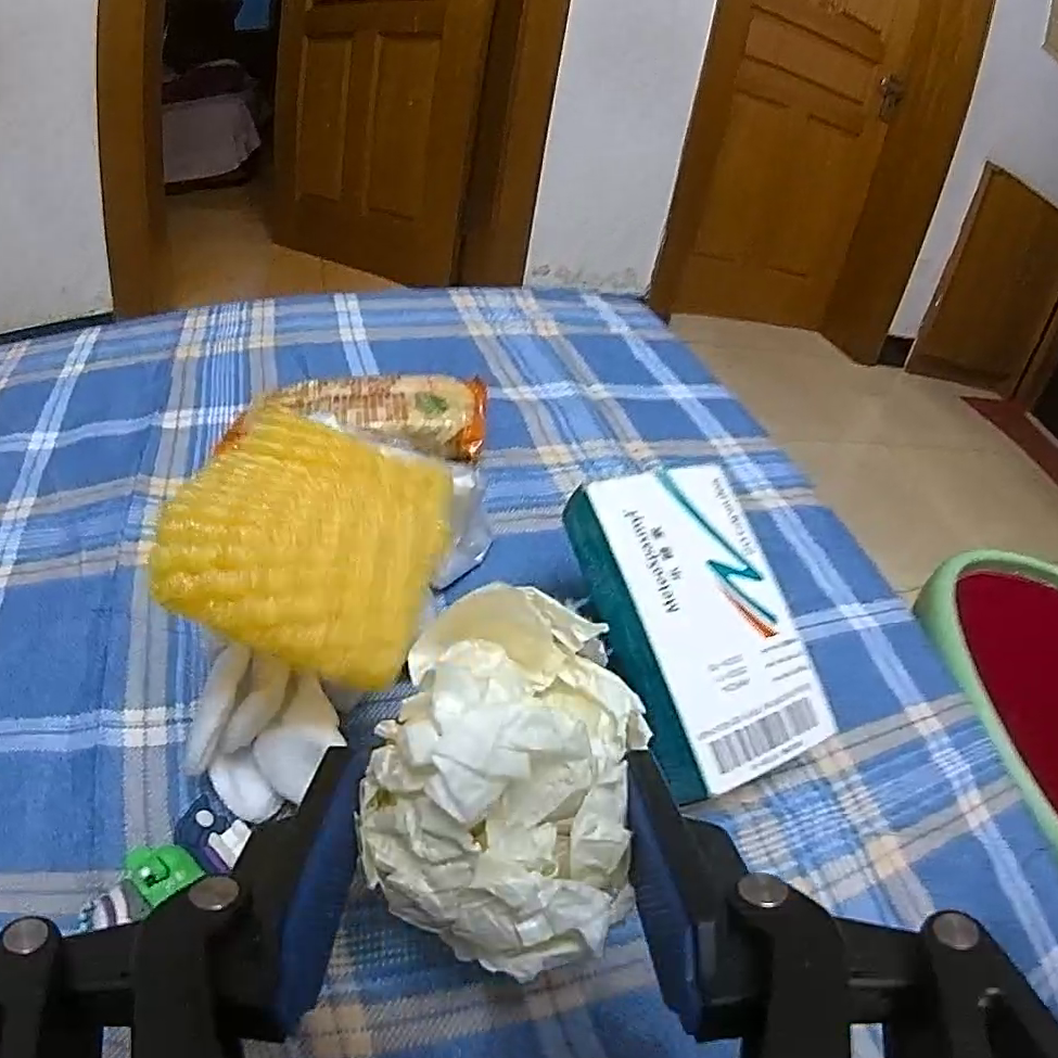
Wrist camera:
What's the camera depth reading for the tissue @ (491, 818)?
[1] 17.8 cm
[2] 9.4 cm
2
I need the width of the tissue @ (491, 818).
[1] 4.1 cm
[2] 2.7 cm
1
